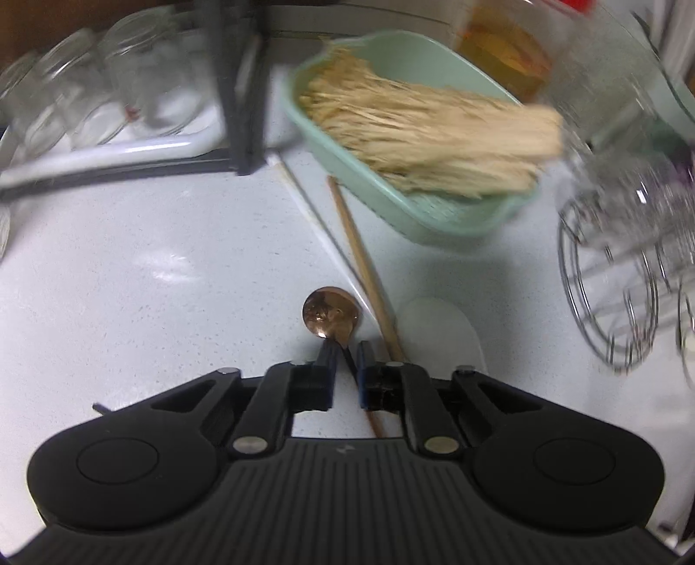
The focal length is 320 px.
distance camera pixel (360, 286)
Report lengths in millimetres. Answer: 189 millimetres
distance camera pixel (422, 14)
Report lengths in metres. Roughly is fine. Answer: 0.23 metres
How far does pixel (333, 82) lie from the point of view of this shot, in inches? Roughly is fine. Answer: 6 inches
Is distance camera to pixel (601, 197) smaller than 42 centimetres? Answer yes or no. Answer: yes
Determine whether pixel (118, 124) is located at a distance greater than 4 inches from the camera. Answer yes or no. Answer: yes
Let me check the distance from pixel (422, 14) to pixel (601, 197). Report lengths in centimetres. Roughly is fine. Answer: 23 centimetres
